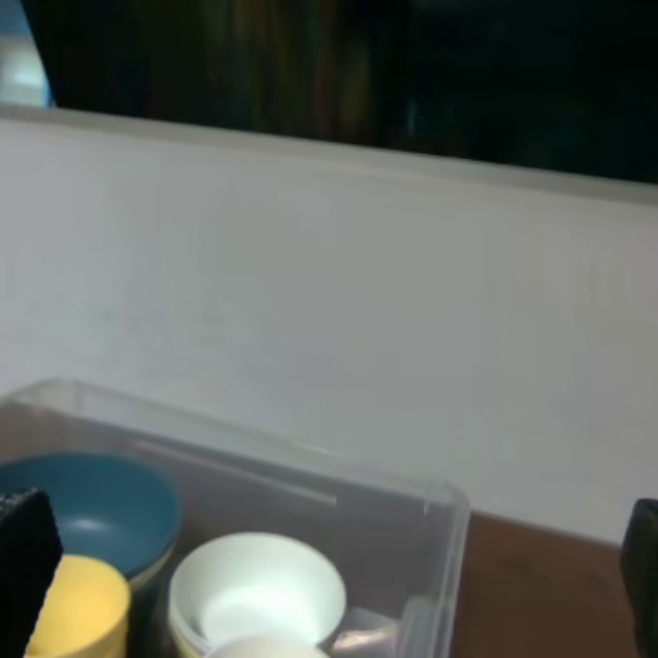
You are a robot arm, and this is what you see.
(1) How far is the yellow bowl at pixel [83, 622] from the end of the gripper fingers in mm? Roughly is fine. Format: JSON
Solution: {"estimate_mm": 257}
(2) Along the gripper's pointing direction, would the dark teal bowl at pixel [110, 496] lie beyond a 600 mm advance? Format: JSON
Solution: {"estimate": false}
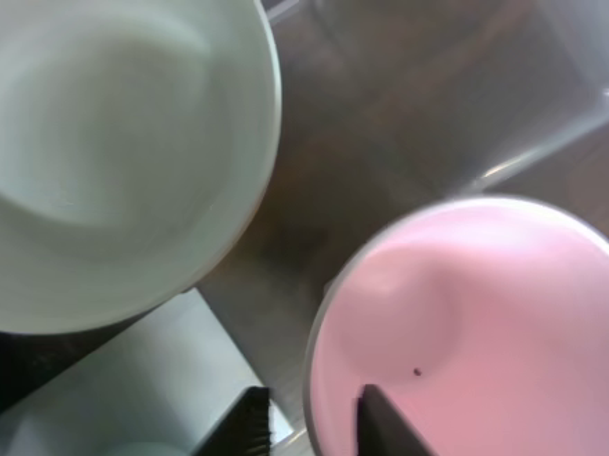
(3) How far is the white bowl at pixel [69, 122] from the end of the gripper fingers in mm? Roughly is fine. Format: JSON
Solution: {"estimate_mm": 133}
